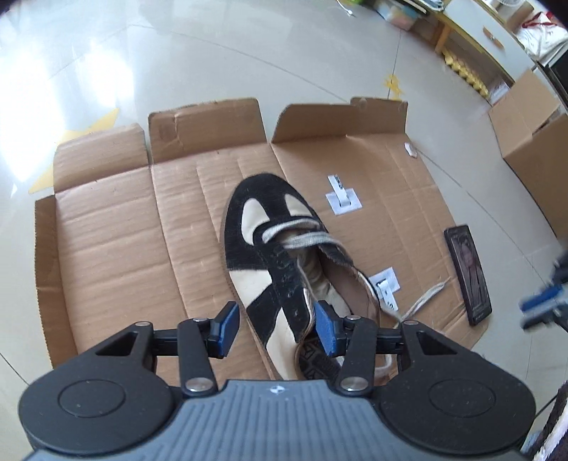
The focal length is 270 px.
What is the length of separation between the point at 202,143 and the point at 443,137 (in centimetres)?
53.0

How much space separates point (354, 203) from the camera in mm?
327

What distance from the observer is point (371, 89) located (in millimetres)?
460

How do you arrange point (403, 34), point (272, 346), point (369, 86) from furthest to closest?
point (403, 34), point (369, 86), point (272, 346)

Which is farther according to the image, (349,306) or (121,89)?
(121,89)

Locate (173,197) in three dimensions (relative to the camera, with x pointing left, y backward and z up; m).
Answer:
(0.111, -0.265, 0.050)

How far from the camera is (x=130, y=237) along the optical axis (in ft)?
0.780

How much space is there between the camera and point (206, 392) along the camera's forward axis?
0.054 metres

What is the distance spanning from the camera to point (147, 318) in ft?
0.716

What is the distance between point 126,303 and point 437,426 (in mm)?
252

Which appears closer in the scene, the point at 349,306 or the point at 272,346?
the point at 272,346

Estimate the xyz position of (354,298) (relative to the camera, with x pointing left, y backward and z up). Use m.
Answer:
(-0.064, -0.209, -0.045)

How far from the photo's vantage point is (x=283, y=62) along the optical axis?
414mm

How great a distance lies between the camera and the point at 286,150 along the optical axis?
1.070ft

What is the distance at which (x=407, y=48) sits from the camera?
0.698m

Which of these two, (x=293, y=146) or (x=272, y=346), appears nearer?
(x=272, y=346)

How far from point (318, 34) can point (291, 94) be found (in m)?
0.332

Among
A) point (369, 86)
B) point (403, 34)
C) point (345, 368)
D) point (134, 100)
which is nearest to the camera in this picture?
point (345, 368)

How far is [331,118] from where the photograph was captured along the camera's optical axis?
318mm

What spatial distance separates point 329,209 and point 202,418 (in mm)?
290

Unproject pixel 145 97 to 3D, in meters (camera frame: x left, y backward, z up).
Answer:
(0.191, -0.307, 0.215)

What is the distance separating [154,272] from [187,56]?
15.10 inches

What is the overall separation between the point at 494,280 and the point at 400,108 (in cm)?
37.1
